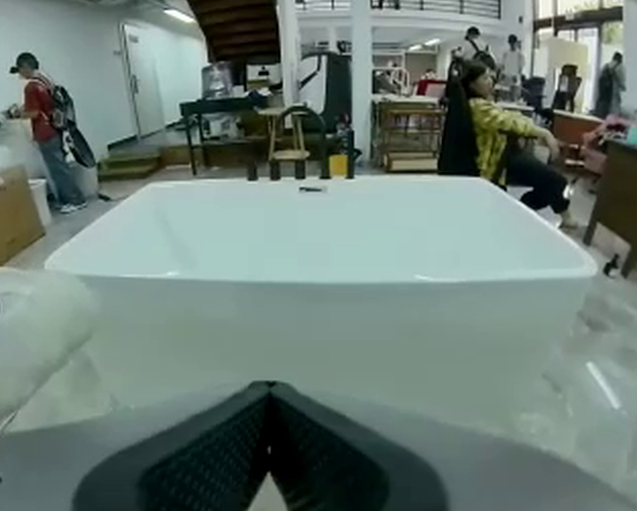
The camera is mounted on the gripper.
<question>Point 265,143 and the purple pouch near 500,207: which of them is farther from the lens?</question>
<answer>I can't tell, because I don't see any purple pouch.</answer>
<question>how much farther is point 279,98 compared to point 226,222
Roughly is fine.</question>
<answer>Subtracting the depth of point 226,222 from that of point 279,98 gives 2.3 m.</answer>
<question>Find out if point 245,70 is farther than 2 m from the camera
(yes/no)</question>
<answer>Yes.</answer>
